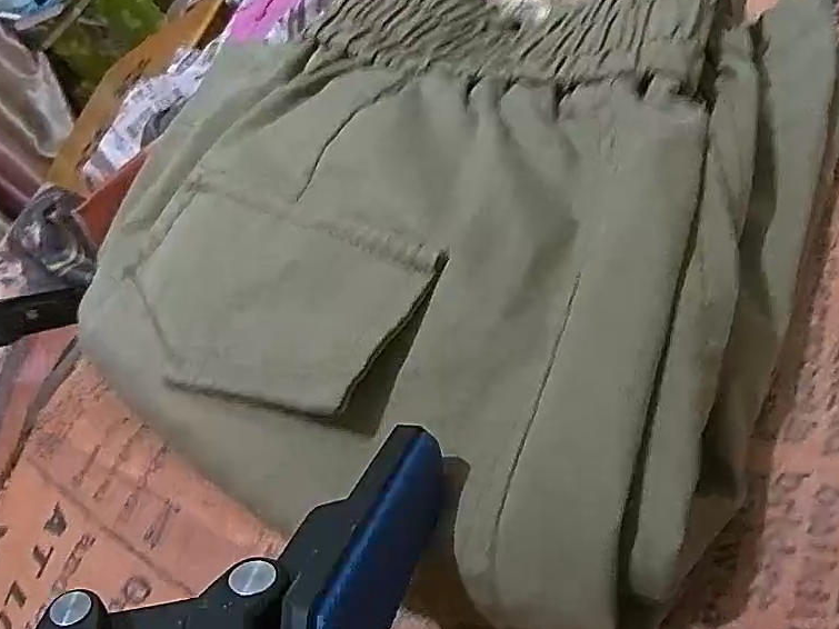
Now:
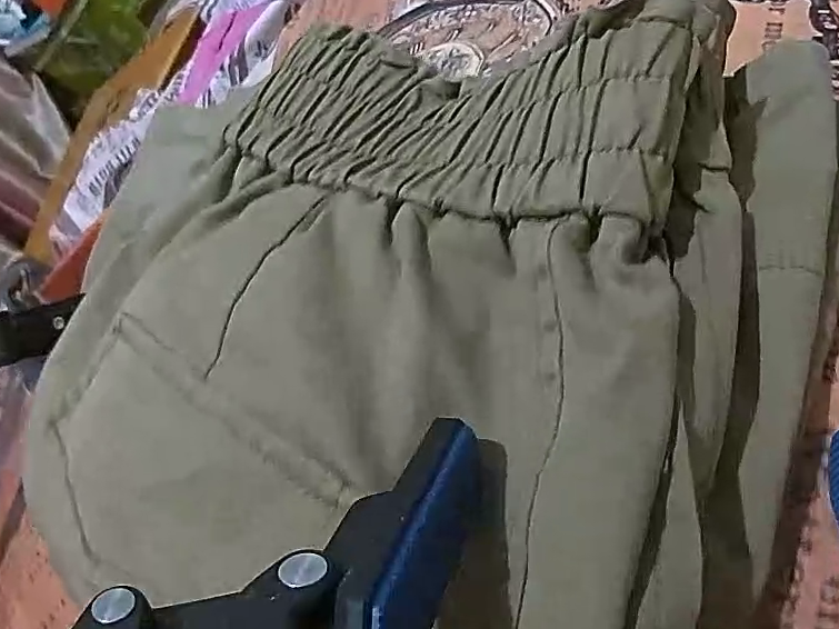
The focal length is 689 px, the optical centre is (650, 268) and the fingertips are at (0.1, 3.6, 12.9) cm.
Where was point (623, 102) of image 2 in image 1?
[667, 10]
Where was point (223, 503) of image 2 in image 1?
[316, 284]
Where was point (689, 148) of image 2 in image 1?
[718, 40]
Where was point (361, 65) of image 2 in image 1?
out of view
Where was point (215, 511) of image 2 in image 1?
[307, 291]
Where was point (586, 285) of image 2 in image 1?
[635, 114]
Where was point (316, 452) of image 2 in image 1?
[402, 230]
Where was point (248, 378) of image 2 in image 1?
[340, 193]
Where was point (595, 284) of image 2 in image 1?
[643, 113]
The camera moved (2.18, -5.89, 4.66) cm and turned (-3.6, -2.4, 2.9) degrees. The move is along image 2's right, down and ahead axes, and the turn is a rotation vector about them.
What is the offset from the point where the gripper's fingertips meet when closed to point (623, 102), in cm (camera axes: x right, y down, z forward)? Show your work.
In image 1: (667, 10)
Lens distortion: too large to triangulate
Depth by eye ~ 15.2 cm
Right of the camera = (x - centre x) * depth / focal length = (623 - 650) * 15.2 / 689 = -0.6 cm
Down from the camera = (y - centre y) * depth / focal length = (102 - 268) * 15.2 / 689 = -3.7 cm
From the fingertips = (right, down, depth) - fingertips = (-0.6, -3.7, 15.2) - (0.1, 3.6, 12.9) = (-0.7, -7.3, 2.3) cm
Is that point where the fingertips would close? no
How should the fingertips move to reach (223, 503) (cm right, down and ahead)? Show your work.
In image 1: (316, 284)
Lens distortion: too large to triangulate
Depth by eye ~ 12.9 cm
Right of the camera ~ -9.8 cm
Down from the camera ~ 5.4 cm
From the fingertips = (right, down, depth) - fingertips = (-9.8, 5.4, 12.9) - (0.1, 3.6, 12.9) = (-9.9, 1.8, 0.0) cm
Is that point where the fingertips would close? no
